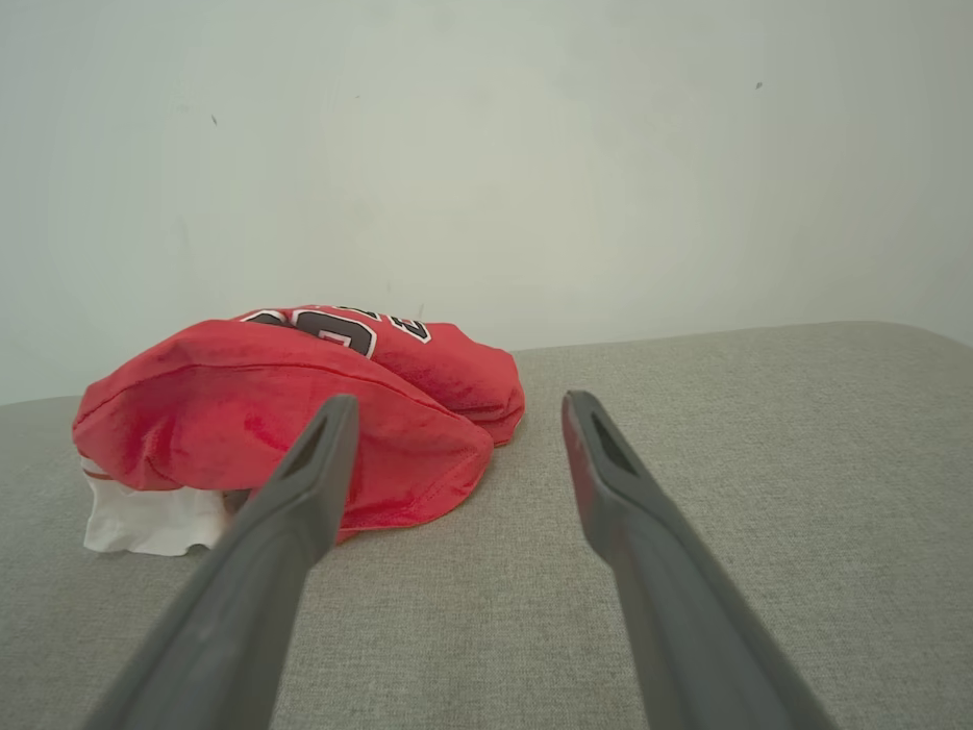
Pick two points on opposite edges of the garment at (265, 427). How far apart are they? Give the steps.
Actual size: about 23.2 cm
Opposite edges: (78, 446), (522, 401)
Size in pixels = sqrt((522 - 78)^2 + (446 - 401)^2) = 446 px
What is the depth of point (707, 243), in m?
0.580
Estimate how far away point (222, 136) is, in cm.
57.0
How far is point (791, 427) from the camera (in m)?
0.313
